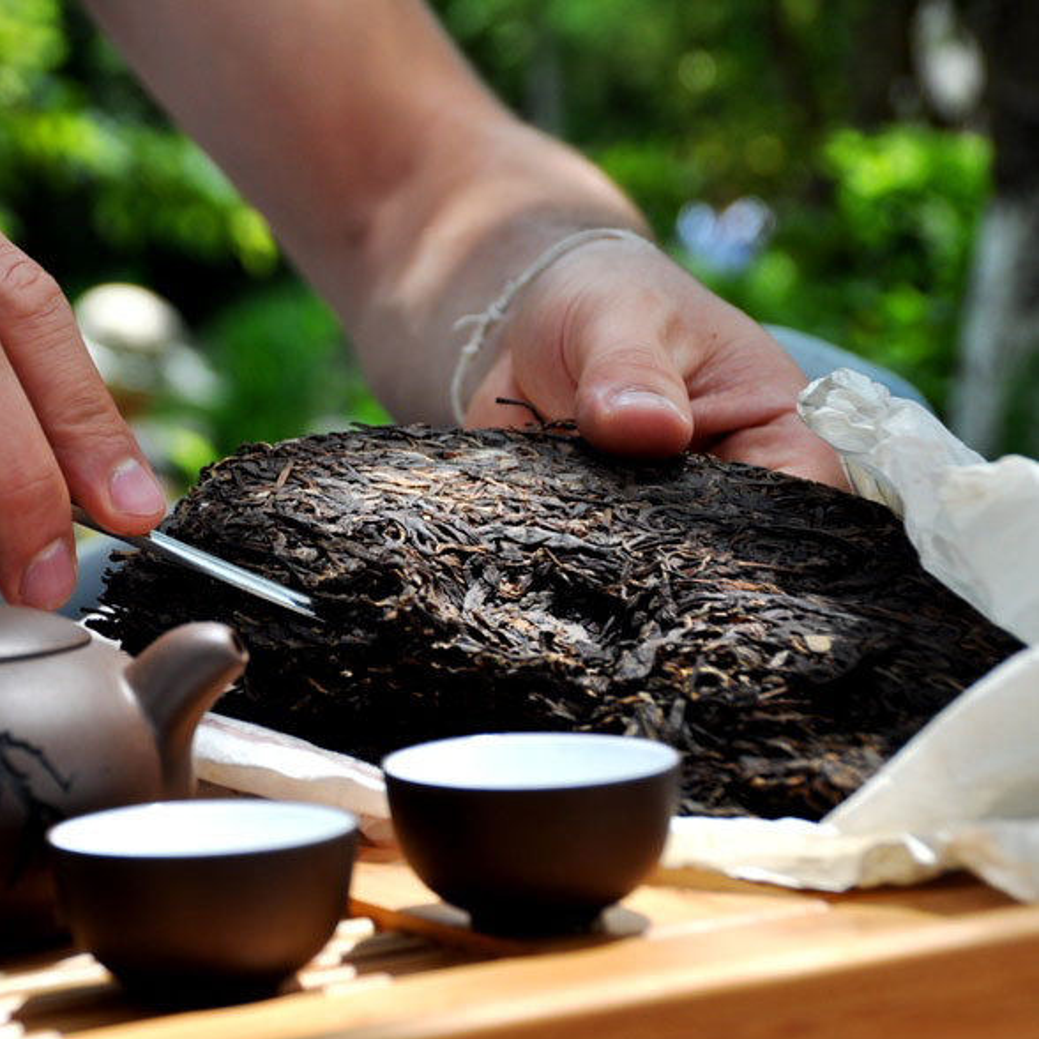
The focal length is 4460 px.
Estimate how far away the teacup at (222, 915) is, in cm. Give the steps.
Edge pixels: (53, 878), (352, 878)
True size ≈ 5.5 cm
Apparent size = 352 - 53 = 299 px
Depth = focal length * true size / apparent size = 4460 * 5.5 / 299 = 82.0 cm
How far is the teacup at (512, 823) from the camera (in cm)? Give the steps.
Edge pixels: (386, 800), (678, 800)
True size ≈ 5.5 cm
Apparent size = 678 - 386 = 292 px
Depth = focal length * true size / apparent size = 4460 * 5.5 / 292 = 84.0 cm
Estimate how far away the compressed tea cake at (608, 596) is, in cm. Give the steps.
Edge pixels: (112, 555), (960, 689)
True size ≈ 18.9 cm
Apparent size = sqrt((960 - 112)^2 + (689 - 555)^2) = 859 px
Depth = focal length * true size / apparent size = 4460 * 18.9 / 859 = 98.1 cm
